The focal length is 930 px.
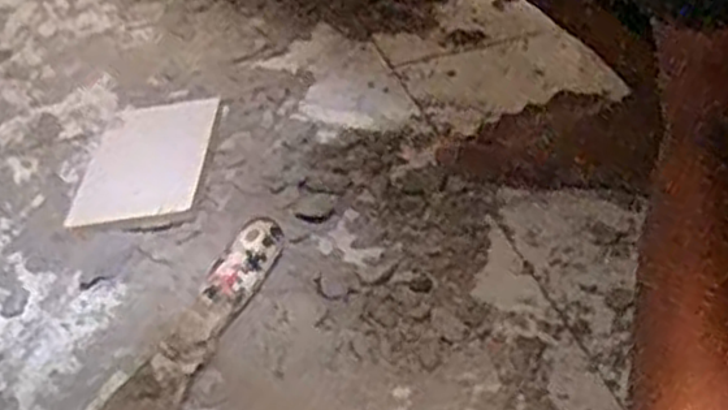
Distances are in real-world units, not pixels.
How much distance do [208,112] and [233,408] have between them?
28.0 centimetres

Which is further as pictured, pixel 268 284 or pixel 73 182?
pixel 73 182

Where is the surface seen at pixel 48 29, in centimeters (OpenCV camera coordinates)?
(-28.3, -15.8, 87.6)

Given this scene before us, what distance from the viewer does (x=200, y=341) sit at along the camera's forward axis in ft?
1.733

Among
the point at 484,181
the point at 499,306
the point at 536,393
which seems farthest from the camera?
the point at 484,181

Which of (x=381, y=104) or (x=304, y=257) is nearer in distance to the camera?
(x=304, y=257)

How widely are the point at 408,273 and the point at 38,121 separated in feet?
1.168

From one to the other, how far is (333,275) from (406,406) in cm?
10.7

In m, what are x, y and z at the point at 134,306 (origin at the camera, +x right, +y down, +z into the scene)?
(-0.138, 0.062, 0.576)

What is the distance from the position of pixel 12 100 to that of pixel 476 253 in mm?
427

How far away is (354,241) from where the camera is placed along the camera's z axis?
1.978ft

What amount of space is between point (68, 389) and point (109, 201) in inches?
6.12

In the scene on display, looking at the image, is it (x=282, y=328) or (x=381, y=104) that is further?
(x=381, y=104)

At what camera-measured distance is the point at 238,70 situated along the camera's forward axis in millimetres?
785

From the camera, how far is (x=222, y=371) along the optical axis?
1.707 ft

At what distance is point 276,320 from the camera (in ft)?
1.768

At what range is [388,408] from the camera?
495 millimetres

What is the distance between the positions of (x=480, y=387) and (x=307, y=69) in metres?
0.375

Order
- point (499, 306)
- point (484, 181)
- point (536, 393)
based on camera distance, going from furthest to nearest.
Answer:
point (484, 181) > point (499, 306) > point (536, 393)

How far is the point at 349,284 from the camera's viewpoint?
0.560 meters

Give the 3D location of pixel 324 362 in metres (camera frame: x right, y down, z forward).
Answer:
(-0.022, 0.087, 0.516)

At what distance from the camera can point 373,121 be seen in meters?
0.720

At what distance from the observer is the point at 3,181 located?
699mm
